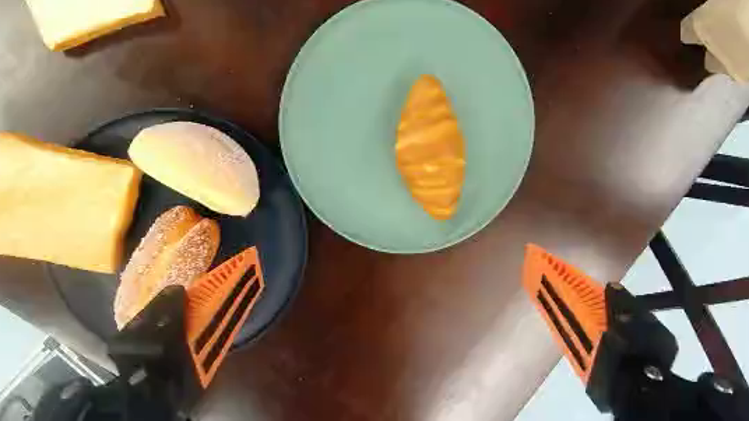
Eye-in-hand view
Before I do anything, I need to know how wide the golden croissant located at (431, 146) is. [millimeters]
It's about 66 millimeters across.

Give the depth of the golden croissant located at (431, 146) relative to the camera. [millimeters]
Roughly 317 millimeters.

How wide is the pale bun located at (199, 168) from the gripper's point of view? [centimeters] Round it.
Best guess: 6 centimeters.

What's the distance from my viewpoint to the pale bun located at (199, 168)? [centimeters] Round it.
Somewhere near 28 centimeters.

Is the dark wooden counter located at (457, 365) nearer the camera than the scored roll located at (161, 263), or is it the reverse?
The scored roll, it seems.

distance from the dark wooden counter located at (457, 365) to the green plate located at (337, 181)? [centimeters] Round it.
Around 25 centimeters, point to point.

